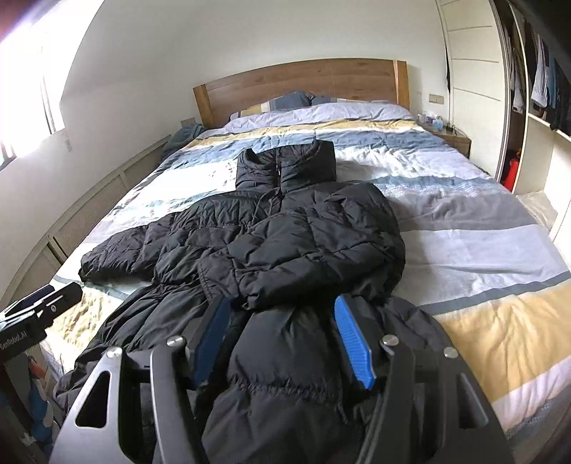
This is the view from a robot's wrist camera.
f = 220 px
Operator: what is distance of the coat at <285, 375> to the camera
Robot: ~199 mm
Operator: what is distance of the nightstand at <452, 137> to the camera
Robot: ~1219 mm
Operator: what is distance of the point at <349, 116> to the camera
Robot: ~1257 mm
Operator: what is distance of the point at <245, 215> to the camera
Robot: ~508 mm
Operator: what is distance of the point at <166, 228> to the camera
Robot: ~515 mm
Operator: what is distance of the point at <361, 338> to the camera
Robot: ~77 mm
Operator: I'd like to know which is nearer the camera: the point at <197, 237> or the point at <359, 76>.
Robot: the point at <197, 237>
